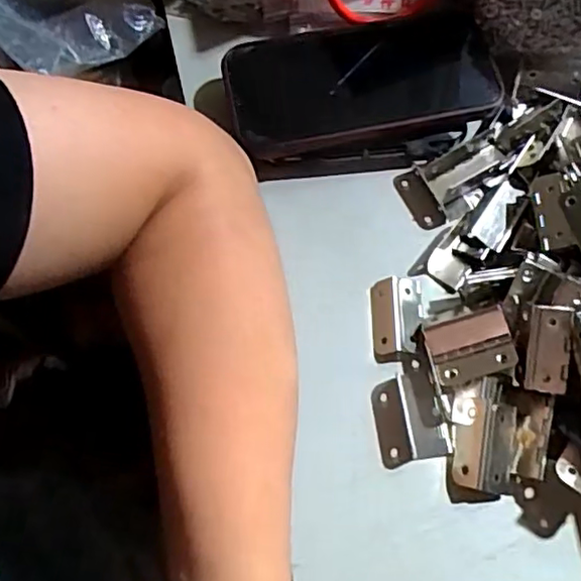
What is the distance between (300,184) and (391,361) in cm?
11.8

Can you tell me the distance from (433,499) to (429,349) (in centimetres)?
7.1

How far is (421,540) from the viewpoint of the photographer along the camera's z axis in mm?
301

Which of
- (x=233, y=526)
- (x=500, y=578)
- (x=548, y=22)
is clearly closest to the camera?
(x=233, y=526)

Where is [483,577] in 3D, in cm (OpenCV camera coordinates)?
(8.9, 12.9, 29.5)

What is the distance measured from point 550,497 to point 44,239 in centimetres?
25.8

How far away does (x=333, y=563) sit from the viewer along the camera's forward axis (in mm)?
299

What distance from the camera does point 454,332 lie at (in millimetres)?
319

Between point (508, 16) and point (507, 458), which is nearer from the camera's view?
point (507, 458)

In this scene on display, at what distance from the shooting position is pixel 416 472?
0.312 meters

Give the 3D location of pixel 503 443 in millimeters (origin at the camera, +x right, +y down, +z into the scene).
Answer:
(103, 72, 304)

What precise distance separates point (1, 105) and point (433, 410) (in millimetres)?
239

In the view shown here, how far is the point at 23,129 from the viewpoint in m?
0.234

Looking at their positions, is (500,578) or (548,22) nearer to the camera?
(500,578)

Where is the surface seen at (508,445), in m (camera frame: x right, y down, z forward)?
(0.106, 0.073, 0.304)

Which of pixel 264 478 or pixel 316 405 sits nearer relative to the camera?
pixel 264 478

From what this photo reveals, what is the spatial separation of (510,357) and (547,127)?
0.487 ft

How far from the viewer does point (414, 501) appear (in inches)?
12.10

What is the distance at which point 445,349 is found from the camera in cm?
32.1

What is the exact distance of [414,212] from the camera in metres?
0.359

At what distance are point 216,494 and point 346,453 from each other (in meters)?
0.075

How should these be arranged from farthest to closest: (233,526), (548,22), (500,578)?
(548,22) → (500,578) → (233,526)

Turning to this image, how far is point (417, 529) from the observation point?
303 mm
